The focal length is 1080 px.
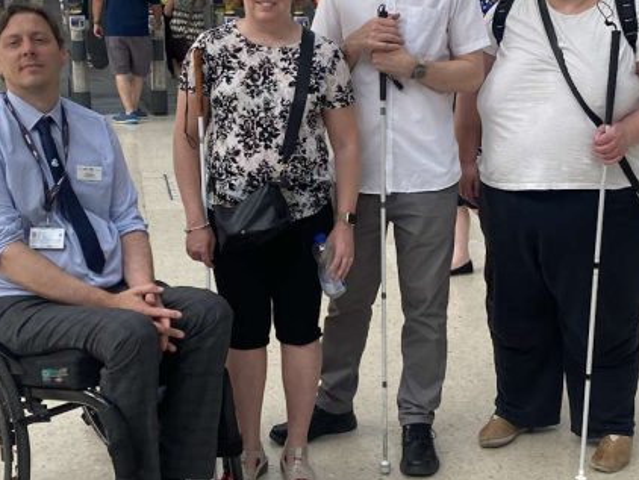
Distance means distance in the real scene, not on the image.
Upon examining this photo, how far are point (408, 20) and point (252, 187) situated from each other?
2.18ft

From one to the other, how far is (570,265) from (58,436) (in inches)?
69.7

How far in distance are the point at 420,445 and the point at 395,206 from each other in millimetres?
748

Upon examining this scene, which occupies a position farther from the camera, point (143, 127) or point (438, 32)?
point (143, 127)

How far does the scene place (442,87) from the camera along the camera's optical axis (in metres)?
3.04

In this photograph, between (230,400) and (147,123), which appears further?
(147,123)

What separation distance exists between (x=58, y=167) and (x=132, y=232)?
0.91 ft

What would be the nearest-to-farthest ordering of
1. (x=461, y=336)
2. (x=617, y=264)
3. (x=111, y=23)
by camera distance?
(x=617, y=264)
(x=461, y=336)
(x=111, y=23)

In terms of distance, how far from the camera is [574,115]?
3078 mm

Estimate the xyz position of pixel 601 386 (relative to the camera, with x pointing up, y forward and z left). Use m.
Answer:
(-0.46, 3.35, -0.88)

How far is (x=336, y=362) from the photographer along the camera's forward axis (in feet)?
11.5

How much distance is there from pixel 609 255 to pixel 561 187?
0.27 meters

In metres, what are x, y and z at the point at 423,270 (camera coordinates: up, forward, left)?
(-0.09, 3.22, -0.31)

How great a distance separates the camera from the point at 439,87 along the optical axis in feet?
9.98

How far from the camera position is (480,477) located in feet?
10.8

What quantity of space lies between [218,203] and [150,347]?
1.81 ft

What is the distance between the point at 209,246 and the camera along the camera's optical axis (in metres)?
2.98

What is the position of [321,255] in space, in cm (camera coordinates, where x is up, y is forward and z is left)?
(-4, 300, -1)

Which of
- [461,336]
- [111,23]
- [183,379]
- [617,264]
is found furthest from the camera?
[111,23]

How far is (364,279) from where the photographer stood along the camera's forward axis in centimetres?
328

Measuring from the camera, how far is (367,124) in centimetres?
311

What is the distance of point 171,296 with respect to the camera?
2.80 metres

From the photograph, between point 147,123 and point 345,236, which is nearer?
point 345,236
